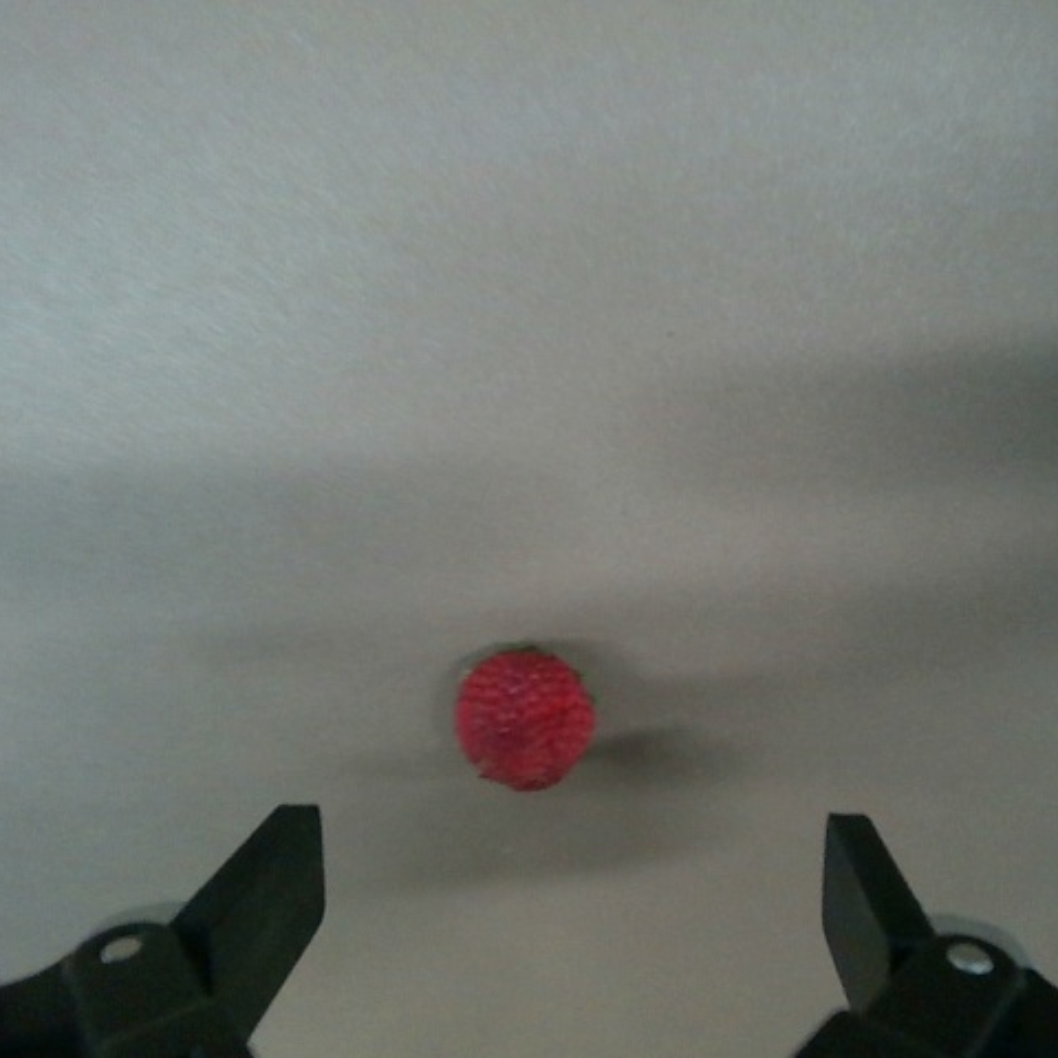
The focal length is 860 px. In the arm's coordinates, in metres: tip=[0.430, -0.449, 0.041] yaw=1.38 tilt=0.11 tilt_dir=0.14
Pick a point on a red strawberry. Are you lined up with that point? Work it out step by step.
Red strawberry: at (525, 717)
Spot straight below the gripper: (579, 756)
Error right in the picture ≈ -0.010 m
Error up in the picture ≈ 0.020 m
Picture right, in the arm's axes = (cos(yaw), sin(yaw)) = (cos(1.38), sin(1.38)) = (0.190, 0.982)
Picture up, in the arm's axes = (-sin(yaw), cos(yaw)) = (-0.982, 0.190)
Move = error right × picture right + error up × picture up = -0.010 × (0.190, 0.982) + 0.020 × (-0.982, 0.190) = (-0.022, -0.006) m
Goal = tip + move = (0.430, -0.449) + (-0.022, -0.006) = (0.408, -0.455) m
Distance to move = √((-0.022)² + (-0.006)²) = 0.023 m
Lined up (within 0.02 m)? 0.023 ≥ 0.02, so no
